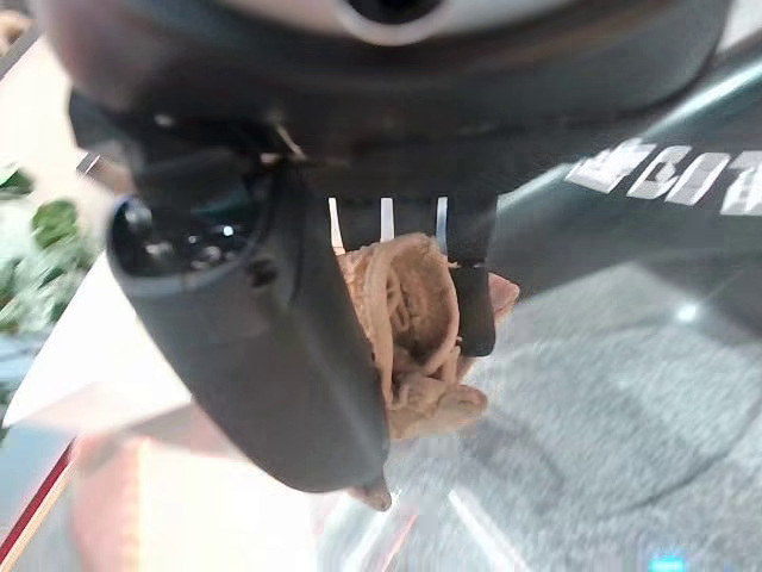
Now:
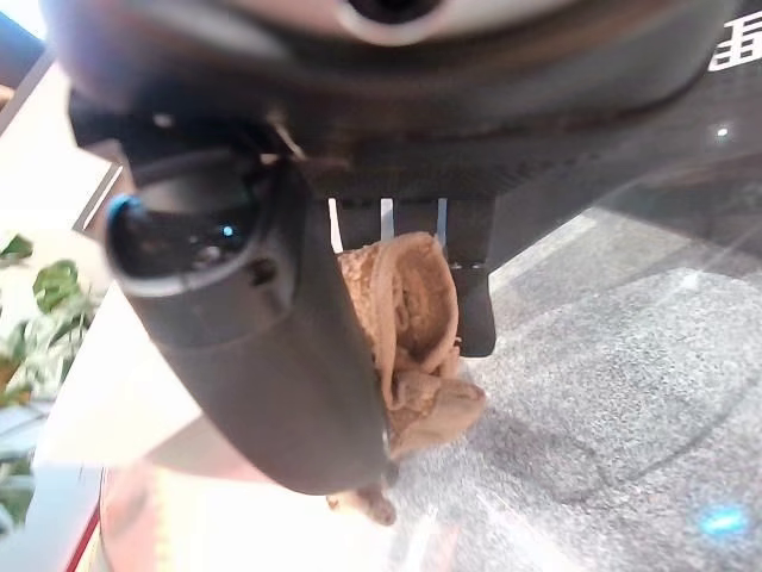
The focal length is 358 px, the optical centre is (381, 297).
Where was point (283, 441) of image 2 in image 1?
on the gripper
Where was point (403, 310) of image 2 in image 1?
moved
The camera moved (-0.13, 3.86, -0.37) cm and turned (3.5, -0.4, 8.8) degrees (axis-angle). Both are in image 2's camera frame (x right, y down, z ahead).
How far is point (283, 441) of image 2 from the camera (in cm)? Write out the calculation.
In image 1: it moves with the camera, so can't triangulate
Depth by eye ~ 7.6 cm
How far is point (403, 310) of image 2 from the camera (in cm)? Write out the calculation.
In image 1: it moved, so can't triangulate
Depth by eye ~ 9.8 cm
